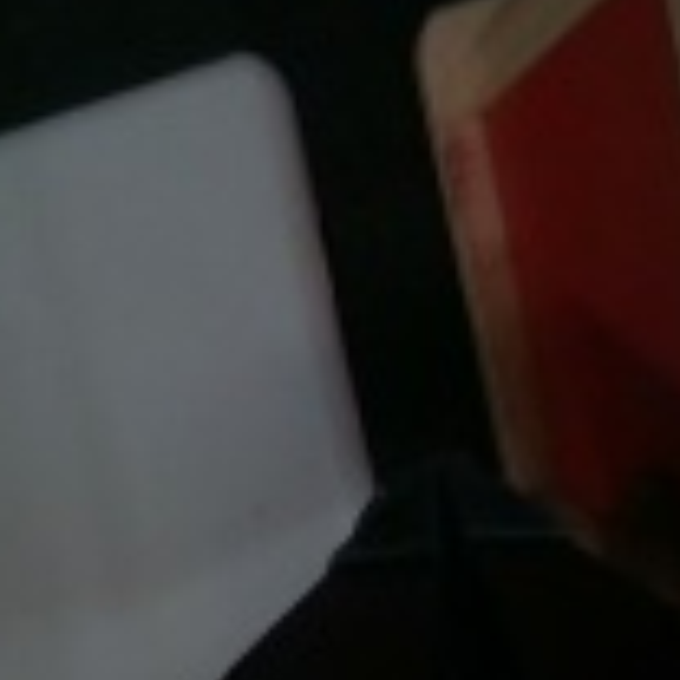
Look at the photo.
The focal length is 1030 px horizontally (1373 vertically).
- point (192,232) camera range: 198 mm.
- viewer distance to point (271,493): 197 mm.
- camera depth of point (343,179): 205 mm.
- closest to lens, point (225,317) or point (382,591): Point (382,591).
